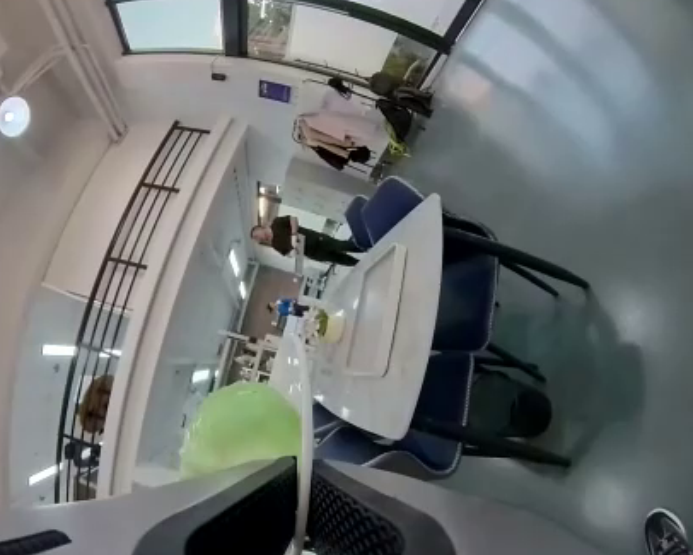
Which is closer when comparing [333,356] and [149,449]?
[333,356]

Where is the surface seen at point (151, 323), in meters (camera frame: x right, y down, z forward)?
(-2.378, 0.470, 2.595)

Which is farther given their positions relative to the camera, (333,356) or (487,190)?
(487,190)

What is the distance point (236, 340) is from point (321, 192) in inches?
113.95

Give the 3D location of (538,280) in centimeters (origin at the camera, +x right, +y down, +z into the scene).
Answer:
(74.8, -1.8, 93.8)

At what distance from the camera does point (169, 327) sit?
2796mm

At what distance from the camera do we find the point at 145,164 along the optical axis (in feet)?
11.301

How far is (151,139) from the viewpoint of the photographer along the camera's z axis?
3.619 m

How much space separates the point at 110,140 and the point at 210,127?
193.0 centimetres

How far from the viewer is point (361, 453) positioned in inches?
32.13

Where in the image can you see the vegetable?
(243, 424)

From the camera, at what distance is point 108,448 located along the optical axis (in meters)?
1.823

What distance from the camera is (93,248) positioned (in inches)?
111.26

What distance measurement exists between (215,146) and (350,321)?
152.62 inches

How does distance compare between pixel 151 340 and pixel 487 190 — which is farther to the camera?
pixel 151 340

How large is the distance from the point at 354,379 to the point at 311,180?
4118mm

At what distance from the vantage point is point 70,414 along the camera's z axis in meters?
2.028

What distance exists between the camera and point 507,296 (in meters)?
1.246
